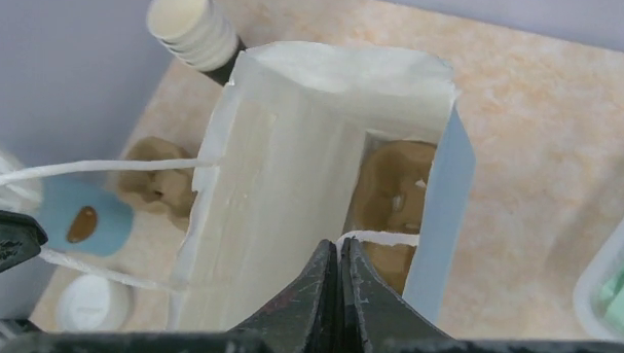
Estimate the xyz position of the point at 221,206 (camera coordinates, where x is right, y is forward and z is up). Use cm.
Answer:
(-5.0, 25.7, -1.7)

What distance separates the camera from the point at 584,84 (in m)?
0.532

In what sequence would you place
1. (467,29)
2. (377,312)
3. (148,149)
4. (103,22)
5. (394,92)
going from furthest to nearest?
(103,22)
(148,149)
(467,29)
(394,92)
(377,312)

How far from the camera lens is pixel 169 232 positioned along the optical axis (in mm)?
716

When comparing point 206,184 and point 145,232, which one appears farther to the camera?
point 145,232

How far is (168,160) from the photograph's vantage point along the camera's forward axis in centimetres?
70.5

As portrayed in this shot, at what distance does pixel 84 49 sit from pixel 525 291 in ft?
2.460

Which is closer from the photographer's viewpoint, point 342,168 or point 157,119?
point 342,168

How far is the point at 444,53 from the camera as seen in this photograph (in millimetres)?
622

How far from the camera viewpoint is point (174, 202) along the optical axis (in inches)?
25.27

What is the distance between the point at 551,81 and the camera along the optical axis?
0.549 metres

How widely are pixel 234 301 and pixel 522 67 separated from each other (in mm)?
495

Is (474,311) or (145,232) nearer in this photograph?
(474,311)

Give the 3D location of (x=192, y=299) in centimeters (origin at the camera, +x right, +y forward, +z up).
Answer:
(-6.5, 24.9, -6.8)

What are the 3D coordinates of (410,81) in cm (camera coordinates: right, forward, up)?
(5.1, 22.8, 4.9)

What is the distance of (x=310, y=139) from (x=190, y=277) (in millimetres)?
110

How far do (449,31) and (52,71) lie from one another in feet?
2.002

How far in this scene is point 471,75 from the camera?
0.595m

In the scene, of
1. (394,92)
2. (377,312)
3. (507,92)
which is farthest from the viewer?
(507,92)

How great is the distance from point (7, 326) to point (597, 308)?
890 mm

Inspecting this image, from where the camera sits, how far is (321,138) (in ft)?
0.964

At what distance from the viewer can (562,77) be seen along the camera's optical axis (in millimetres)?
545

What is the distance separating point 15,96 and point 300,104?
23.98 inches
